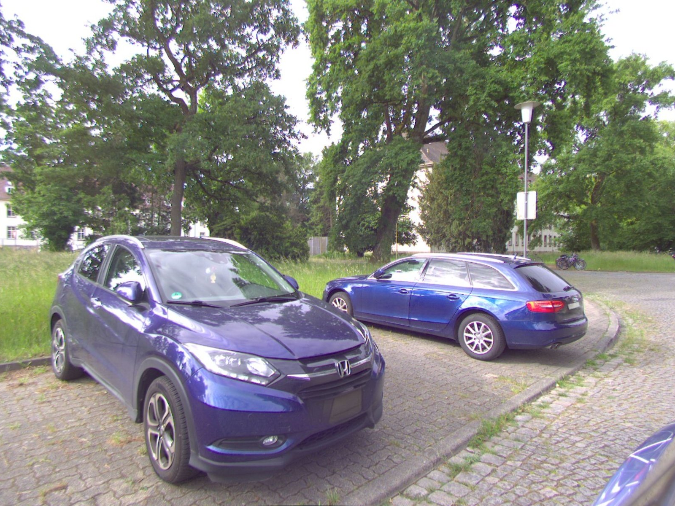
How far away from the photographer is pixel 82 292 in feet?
12.9

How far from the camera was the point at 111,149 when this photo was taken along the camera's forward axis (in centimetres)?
1967

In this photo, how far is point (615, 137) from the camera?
47.0 meters

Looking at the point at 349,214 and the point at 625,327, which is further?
the point at 349,214

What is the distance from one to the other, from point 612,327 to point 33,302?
10.1 metres

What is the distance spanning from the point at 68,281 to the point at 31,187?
47081 millimetres

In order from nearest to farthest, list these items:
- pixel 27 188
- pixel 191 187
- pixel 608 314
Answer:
pixel 608 314, pixel 191 187, pixel 27 188

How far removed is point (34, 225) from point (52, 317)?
44051 millimetres

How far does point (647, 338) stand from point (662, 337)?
0.96 ft

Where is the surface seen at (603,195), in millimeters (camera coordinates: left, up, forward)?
(-29011, 6144, 48074)

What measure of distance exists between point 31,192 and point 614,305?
2016 inches

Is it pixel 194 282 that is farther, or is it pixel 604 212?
pixel 604 212

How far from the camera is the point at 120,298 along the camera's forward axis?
3.18m

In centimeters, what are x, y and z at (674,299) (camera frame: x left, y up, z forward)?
(-997, -131, 1325)

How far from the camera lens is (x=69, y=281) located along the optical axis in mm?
4288

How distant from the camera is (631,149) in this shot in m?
46.6

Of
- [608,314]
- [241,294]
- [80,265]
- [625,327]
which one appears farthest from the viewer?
[608,314]

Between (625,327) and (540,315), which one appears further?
(625,327)

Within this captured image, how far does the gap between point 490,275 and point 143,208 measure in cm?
4305

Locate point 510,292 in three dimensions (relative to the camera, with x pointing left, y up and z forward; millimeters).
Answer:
(-2347, -510, 5927)

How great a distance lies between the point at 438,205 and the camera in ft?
138

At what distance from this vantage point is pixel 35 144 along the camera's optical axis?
4056 centimetres

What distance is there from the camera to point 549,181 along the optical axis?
50268 millimetres
